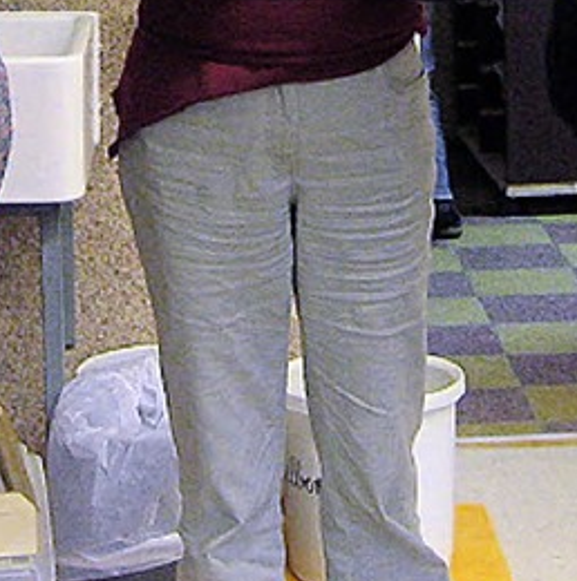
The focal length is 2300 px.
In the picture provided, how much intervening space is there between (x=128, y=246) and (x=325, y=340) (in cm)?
101

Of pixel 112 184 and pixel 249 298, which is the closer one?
pixel 249 298

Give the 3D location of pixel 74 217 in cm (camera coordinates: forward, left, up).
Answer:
(340, 32, 11)

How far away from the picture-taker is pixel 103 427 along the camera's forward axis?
10.4 ft

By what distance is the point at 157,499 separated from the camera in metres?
3.16

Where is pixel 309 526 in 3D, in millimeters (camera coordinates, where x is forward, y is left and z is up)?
(3317, -30, -336)

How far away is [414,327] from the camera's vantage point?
8.17 ft

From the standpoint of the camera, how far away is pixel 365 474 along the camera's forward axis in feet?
8.23

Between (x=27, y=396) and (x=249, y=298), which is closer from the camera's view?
(x=249, y=298)

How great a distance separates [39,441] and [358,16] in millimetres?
1291

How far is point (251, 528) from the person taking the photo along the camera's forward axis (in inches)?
99.9

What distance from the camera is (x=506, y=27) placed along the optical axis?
567 cm

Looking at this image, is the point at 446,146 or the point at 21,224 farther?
the point at 446,146

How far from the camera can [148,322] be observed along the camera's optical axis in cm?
347

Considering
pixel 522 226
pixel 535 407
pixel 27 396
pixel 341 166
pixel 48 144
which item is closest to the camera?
pixel 341 166

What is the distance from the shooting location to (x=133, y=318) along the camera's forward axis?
136 inches

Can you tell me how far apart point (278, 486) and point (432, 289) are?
8.07ft

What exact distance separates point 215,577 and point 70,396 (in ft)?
2.54

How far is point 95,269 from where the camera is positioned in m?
3.44

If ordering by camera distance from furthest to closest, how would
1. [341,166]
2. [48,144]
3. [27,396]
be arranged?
1. [27,396]
2. [48,144]
3. [341,166]

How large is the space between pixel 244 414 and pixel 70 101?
0.62 metres

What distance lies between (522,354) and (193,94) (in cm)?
227

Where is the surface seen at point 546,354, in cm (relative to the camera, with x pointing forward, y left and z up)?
(454, -51, -12)
